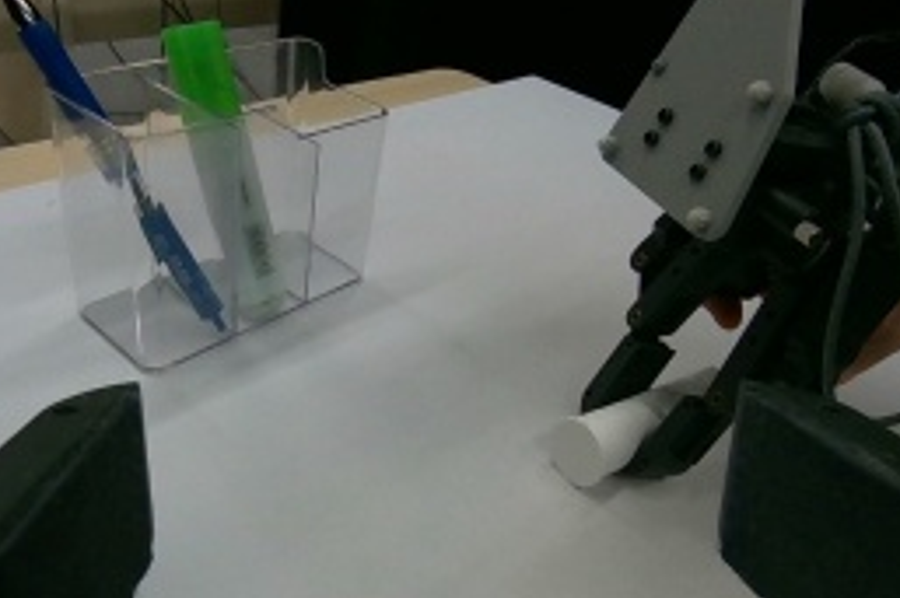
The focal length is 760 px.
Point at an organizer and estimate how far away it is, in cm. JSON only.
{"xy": [302, 141], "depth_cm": 29.7}
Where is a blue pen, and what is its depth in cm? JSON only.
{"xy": [36, 29], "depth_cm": 25.7}
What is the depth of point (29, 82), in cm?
173.3
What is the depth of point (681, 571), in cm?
26.1
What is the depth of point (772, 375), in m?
0.249
